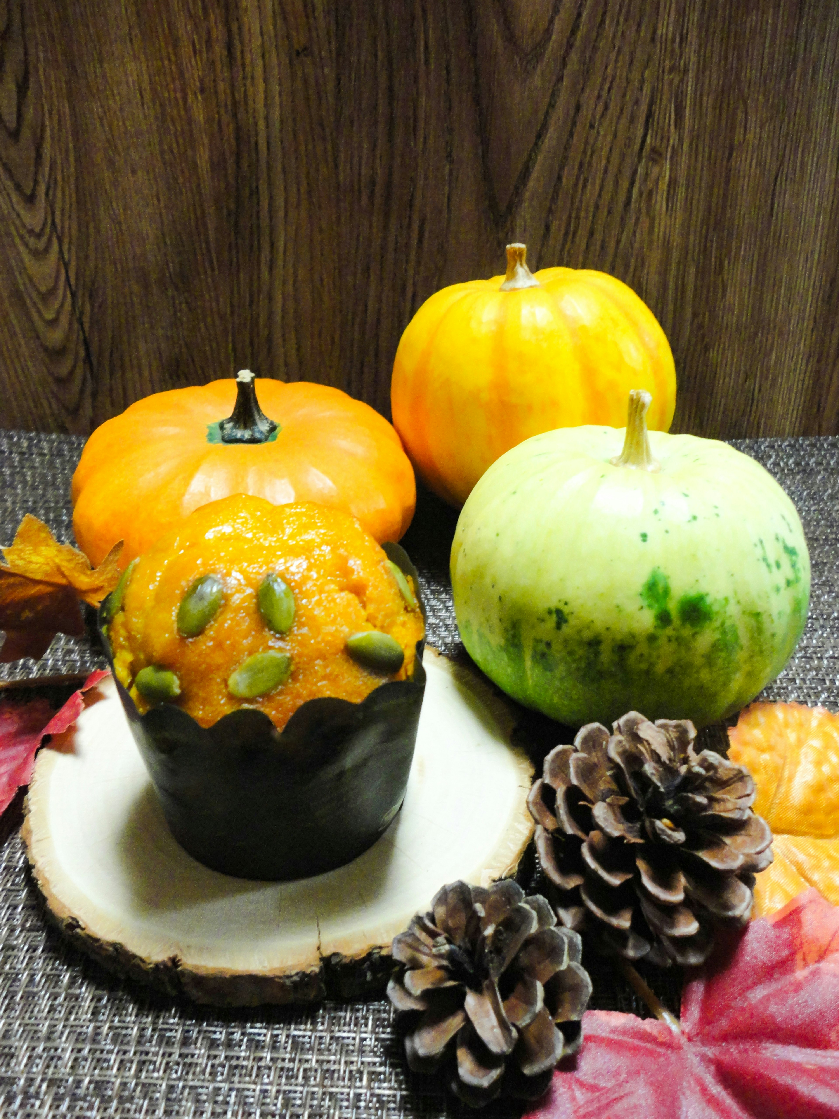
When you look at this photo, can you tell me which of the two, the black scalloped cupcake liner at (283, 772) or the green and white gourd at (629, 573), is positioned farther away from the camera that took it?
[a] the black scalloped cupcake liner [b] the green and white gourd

b

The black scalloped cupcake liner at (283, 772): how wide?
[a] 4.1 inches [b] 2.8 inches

b

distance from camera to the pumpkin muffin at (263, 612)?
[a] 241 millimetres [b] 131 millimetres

a

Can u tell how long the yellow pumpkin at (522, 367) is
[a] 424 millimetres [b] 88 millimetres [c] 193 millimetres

b

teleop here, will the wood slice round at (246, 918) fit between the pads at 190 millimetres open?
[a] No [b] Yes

b

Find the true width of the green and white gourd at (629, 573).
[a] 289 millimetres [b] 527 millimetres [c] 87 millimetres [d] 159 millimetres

c

